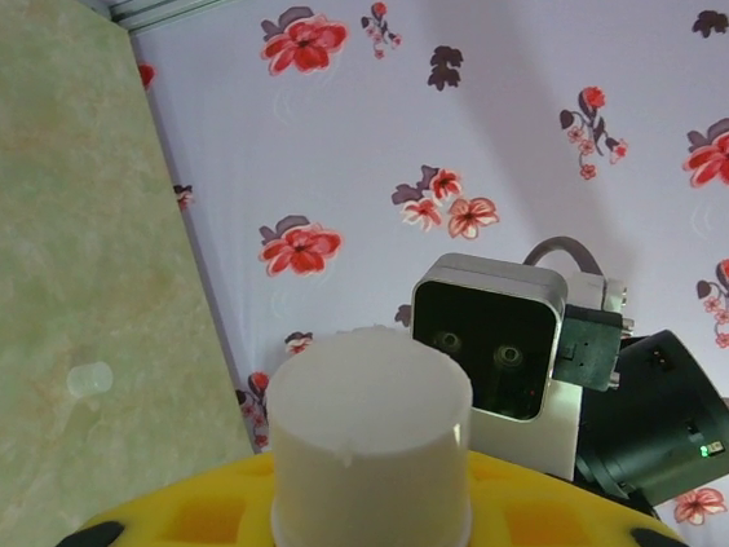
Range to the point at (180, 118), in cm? Approx. 72 cm
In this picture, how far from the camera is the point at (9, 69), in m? Approx. 0.44 m
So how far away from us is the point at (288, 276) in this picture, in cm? Approx. 73 cm
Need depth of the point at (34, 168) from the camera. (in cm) Approx. 44 cm
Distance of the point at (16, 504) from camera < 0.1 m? No
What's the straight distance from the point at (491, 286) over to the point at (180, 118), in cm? Approx. 69 cm
